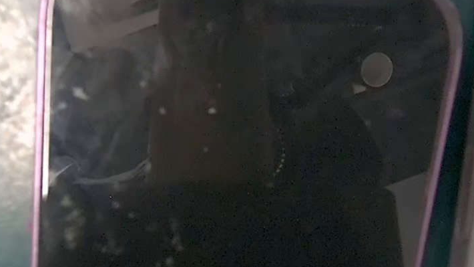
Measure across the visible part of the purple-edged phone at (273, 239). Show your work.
True span ≈ 7.4 cm
Opposite edges: (35, 232), (421, 244)
Span in pixels = √((421 - 35)² + (244 - 232)²) = 386 px
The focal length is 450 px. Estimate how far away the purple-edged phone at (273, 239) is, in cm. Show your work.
Distance from the camera = focal length · true span / span in pixels = 450 · 7.4 / 386 = 8.6 cm
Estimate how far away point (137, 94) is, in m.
0.08
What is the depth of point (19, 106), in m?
0.09
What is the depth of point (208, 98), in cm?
8.0
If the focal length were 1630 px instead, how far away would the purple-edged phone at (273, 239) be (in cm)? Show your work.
Distance from the camera = focal length · true span / span in pixels = 1630 · 7.4 / 386 = 31.2 cm
